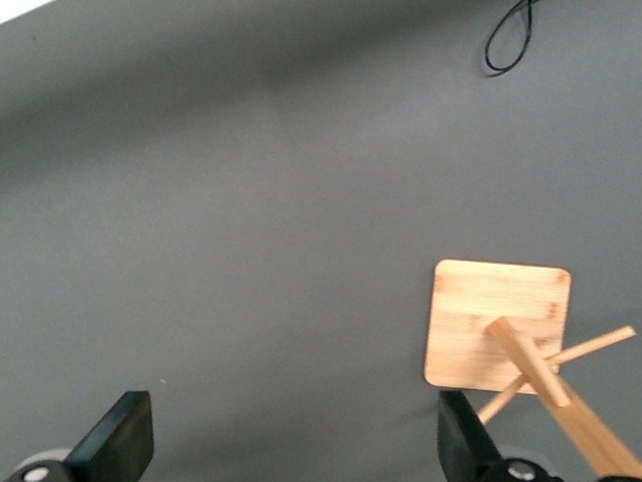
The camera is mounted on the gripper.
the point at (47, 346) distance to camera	66.0 cm
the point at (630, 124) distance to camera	56.9 cm
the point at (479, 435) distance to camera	11.9 cm
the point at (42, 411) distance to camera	67.4 cm
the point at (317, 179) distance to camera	60.4 cm
